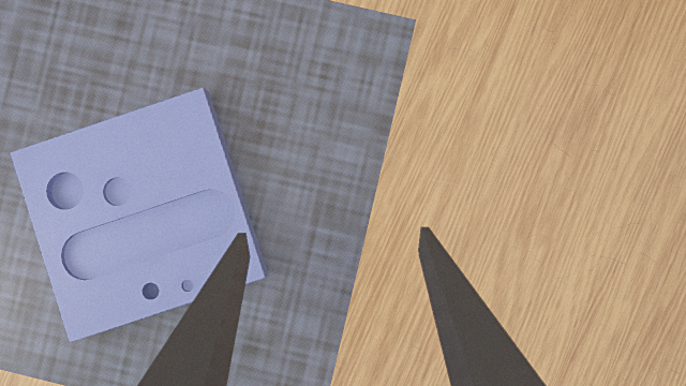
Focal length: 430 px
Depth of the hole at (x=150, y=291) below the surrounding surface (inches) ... 0.3
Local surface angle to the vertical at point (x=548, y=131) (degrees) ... 90
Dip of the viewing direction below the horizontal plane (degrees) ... 88
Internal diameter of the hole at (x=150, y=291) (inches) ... 0.5
